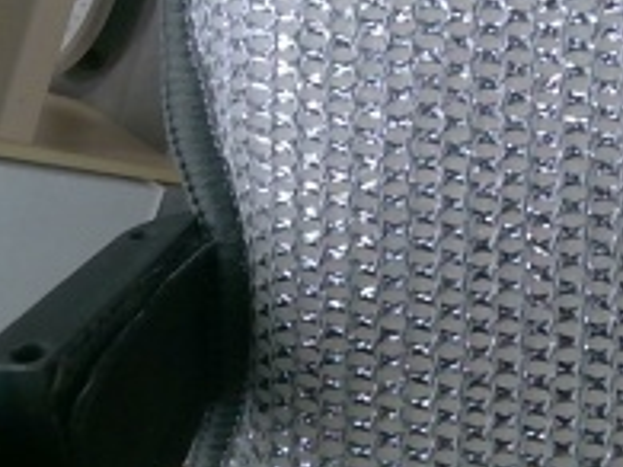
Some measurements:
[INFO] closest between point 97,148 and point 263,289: point 263,289
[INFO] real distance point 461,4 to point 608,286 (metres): 0.04
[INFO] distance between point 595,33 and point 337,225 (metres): 0.04
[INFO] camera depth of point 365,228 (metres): 0.08
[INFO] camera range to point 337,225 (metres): 0.08
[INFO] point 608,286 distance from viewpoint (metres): 0.07
